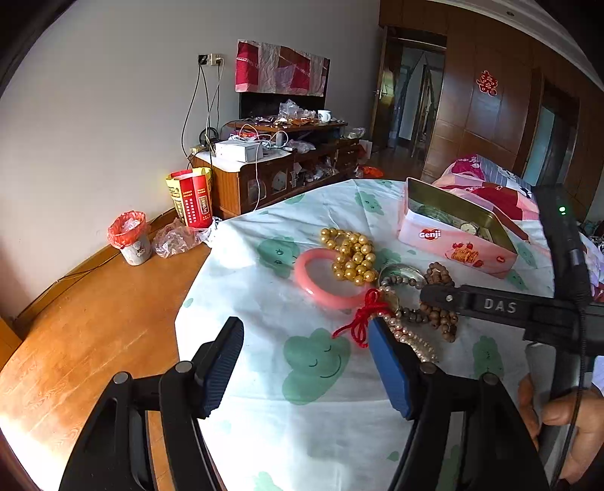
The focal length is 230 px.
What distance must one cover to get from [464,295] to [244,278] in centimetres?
17.9

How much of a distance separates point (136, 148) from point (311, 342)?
4.428 feet

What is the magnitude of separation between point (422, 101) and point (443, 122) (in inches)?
56.75

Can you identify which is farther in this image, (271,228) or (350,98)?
(350,98)

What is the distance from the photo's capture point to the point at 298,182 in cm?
155.8

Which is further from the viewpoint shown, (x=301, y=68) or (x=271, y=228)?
(x=301, y=68)

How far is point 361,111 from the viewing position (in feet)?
7.932

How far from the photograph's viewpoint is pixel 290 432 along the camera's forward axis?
0.114 m

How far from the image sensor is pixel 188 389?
0.205 ft

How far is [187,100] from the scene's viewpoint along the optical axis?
3.196 feet

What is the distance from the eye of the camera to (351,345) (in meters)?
0.169

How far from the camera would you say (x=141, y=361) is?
2.182 feet

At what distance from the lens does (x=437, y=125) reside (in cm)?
229.3

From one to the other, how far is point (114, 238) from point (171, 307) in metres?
0.468

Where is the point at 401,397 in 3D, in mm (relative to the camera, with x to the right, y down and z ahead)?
(34, 48, 66)

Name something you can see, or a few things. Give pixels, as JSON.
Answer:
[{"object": "wooden floor", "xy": [57, 378]}, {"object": "pink bangle", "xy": [325, 276]}]

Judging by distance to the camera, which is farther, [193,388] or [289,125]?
[289,125]

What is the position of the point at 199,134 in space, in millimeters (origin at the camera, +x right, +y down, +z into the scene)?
(-646, -773, 1165)
